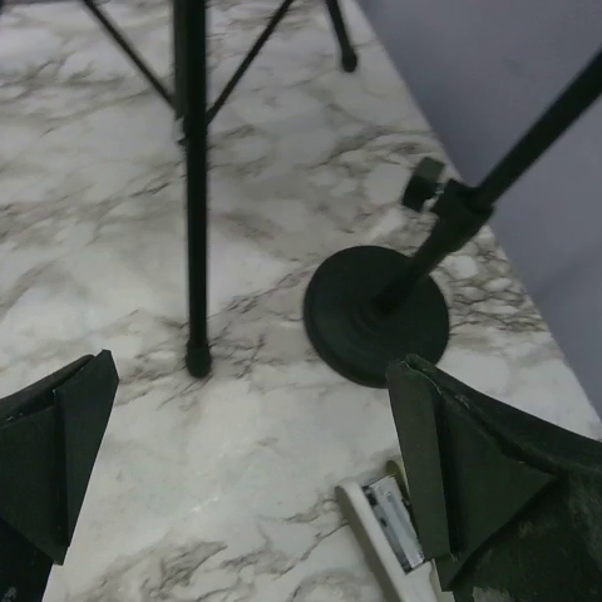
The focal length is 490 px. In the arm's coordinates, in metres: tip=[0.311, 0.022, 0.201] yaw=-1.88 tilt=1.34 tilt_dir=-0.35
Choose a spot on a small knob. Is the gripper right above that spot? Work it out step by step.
Small knob: pixel (423, 187)
Where the gripper would land: (226, 465)
Gap right in the image ≈ 0.089 m
Gap up in the image ≈ 0.113 m
Image right, in the arm's axes = (cos(yaw), sin(yaw)) = (cos(-1.88), sin(-1.88)) = (-0.304, -0.953)
Image up, in the arm's axes = (-sin(yaw), cos(yaw)) = (0.953, -0.304)
Move = gap right × image right + gap up × image up = 0.089 × (-0.304, -0.953) + 0.113 × (0.953, -0.304) = (0.081, -0.119) m
Target = tip + move = (0.311, 0.022) + (0.081, -0.119) = (0.392, -0.097) m
Distance to move = √(0.081² + (-0.119)²) = 0.144 m
Lined up (within 0.02 m)? 0.144 ≥ 0.02, so no
